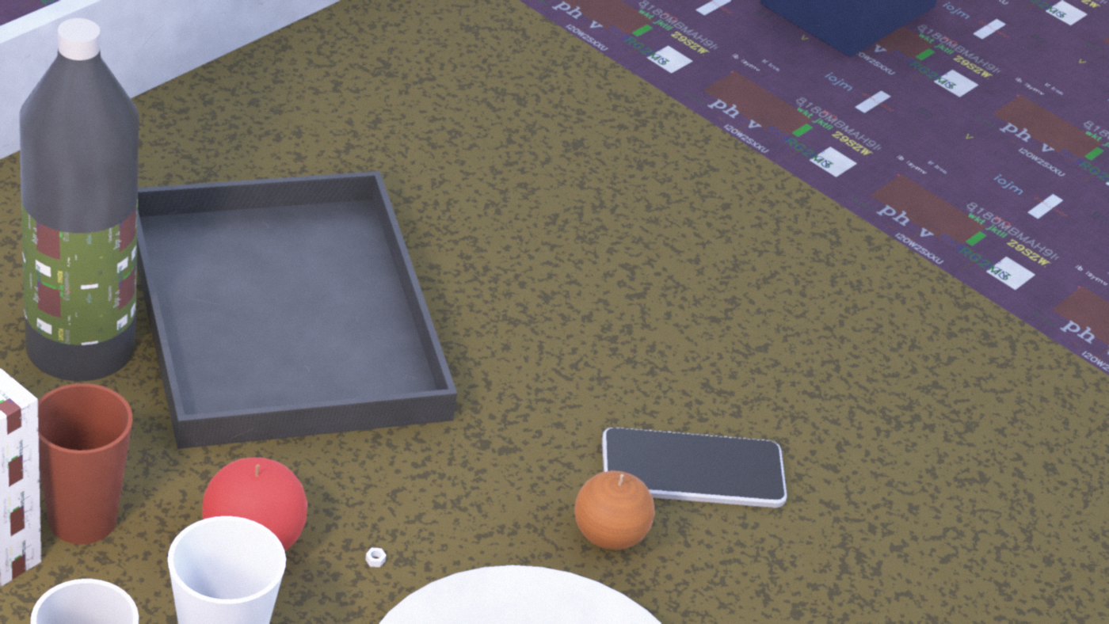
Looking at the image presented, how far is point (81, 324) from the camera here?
1822 mm

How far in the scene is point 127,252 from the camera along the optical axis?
1.80 metres

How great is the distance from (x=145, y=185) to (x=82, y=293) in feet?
0.89

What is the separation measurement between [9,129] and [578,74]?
555 mm

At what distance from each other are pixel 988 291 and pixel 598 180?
1.17 meters

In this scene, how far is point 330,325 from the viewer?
6.382ft

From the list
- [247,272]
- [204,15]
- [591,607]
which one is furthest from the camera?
[204,15]

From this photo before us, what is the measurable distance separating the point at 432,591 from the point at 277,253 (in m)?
0.41

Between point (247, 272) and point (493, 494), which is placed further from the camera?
point (247, 272)

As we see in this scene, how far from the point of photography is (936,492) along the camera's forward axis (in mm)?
1896

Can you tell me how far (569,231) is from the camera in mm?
2084

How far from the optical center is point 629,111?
2.23 metres

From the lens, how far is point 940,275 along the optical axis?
210.6 centimetres

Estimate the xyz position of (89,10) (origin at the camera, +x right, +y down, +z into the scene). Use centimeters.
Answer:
(-40.8, -26.4, 203.9)

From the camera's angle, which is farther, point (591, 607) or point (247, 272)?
point (247, 272)

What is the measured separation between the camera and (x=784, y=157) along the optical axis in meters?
3.35

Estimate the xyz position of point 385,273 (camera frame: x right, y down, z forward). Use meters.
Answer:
(-0.146, -0.033, 2.004)
